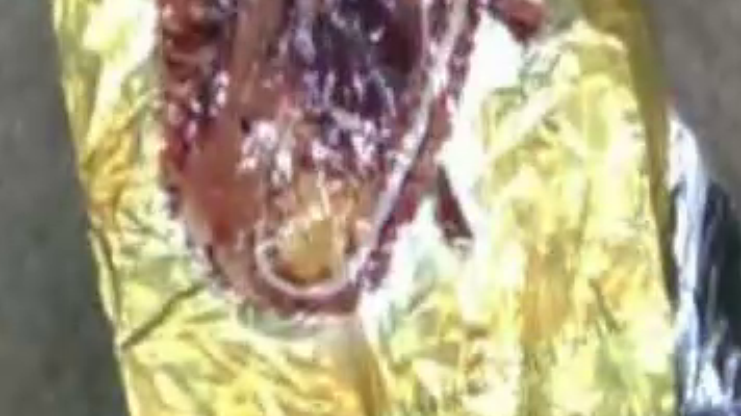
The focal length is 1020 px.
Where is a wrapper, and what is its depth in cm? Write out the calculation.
Position in the image: (427, 281)
Edge pixels: (83, 172), (657, 60)
Size in pixels = √((657 - 83)² + (172 - 60)²) = 585 px
Real size ≈ 7.3 cm
Distance from the camera = focal length · real size / size in pixels = 1020 · 7.3 / 585 = 12.7 cm
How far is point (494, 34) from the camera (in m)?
0.126
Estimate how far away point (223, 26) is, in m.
0.132
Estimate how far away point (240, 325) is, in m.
0.124
